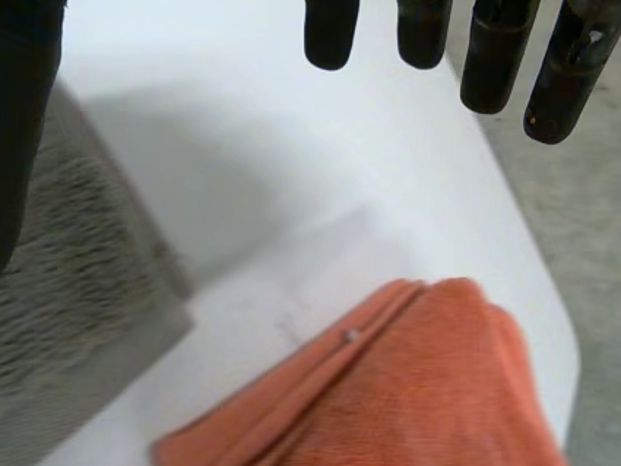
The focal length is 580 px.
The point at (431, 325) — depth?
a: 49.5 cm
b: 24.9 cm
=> b
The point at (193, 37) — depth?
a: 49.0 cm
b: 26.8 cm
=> b
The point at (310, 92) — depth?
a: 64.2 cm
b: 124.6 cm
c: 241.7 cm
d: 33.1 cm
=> d
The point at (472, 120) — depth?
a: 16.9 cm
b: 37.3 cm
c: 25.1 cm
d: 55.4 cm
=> d
